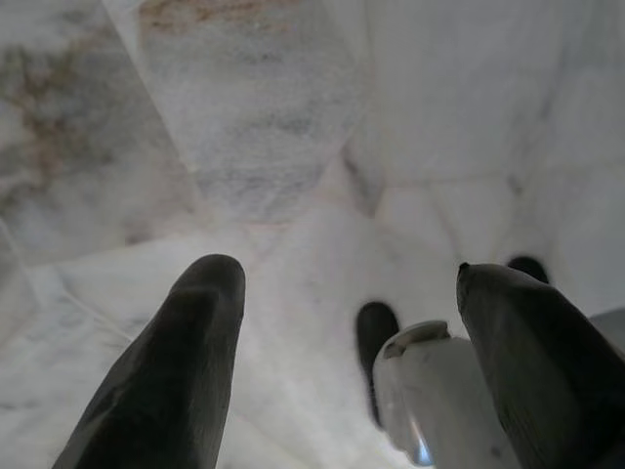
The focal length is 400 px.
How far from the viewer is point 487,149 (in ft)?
2.051

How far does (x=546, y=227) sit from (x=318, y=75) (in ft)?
1.421

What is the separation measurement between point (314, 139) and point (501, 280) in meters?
0.575

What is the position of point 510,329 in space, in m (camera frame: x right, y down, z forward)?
(0.038, 0.018, 0.077)

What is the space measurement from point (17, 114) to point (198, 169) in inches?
12.58

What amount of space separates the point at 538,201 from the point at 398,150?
0.766ft

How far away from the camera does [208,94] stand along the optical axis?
64.0 centimetres

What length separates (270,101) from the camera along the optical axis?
25.09 inches

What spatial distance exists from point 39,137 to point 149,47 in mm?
235

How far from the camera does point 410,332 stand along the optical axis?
12.40 inches

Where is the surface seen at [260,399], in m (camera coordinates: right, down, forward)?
(-0.091, 0.261, 0.633)

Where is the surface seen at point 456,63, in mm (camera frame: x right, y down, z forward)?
(223, -276, 628)

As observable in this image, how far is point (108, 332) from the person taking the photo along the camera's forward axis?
643mm

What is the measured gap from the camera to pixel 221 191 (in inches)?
25.06

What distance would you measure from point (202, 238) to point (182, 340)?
1.953 ft

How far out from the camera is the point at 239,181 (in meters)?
0.636

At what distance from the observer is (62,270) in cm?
64.5

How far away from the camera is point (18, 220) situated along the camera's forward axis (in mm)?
647
